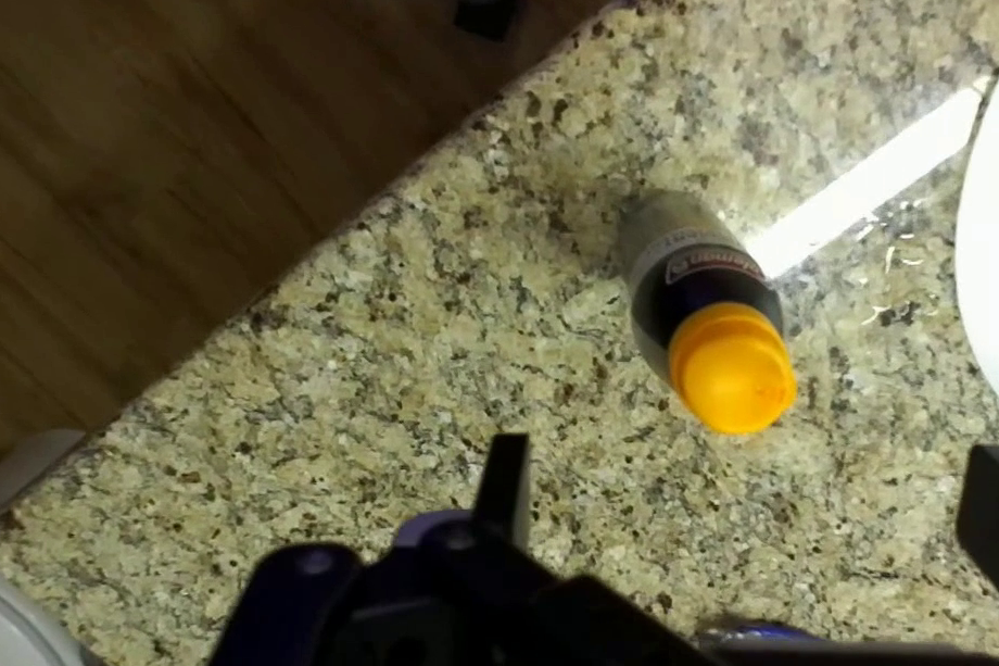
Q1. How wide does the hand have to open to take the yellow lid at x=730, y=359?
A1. 32 mm

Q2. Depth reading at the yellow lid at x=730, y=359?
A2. 217 mm

